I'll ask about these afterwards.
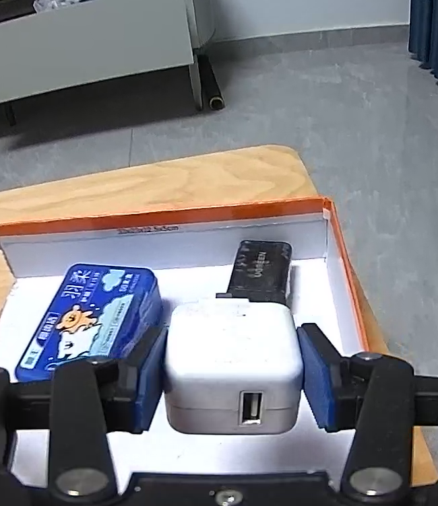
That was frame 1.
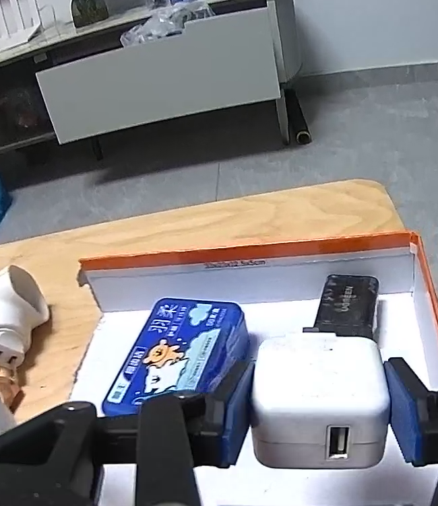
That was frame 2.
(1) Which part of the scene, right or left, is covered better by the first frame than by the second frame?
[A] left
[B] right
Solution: [B]
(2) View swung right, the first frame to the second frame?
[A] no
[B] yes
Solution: [A]
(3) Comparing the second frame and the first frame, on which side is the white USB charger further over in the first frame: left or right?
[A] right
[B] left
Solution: [B]
